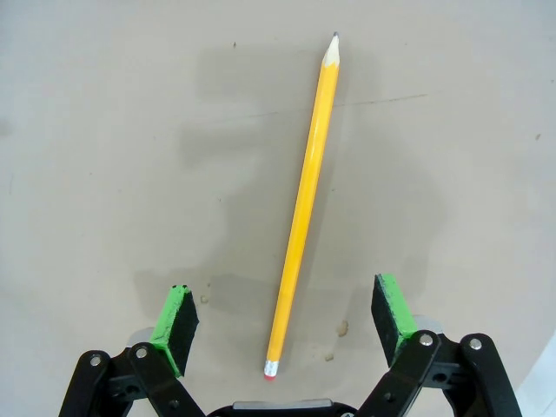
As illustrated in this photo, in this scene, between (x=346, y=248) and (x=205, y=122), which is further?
(x=346, y=248)

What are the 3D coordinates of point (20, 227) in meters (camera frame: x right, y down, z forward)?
(-0.147, 0.007, 0.136)

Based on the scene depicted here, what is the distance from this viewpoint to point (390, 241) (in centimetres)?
14.9

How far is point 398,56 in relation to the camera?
12.2 centimetres

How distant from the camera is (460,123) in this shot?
13.2 cm

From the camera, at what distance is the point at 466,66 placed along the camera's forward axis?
0.123 metres

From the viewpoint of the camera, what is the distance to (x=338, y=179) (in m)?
0.138

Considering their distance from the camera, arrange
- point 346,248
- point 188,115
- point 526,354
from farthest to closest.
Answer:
point 526,354 > point 346,248 > point 188,115

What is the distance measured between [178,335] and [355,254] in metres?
0.090

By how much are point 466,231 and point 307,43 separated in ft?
0.412

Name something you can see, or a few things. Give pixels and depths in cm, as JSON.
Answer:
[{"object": "orange pencil", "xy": [306, 195], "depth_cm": 13.4}]

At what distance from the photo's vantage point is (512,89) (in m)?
0.127

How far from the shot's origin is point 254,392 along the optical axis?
17.8 centimetres

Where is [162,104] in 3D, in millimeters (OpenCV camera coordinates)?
(-50, -48, 124)

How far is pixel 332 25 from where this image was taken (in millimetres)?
117

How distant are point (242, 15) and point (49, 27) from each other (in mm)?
100

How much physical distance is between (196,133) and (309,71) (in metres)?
0.055

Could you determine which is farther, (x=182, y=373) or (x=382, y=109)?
(x=382, y=109)
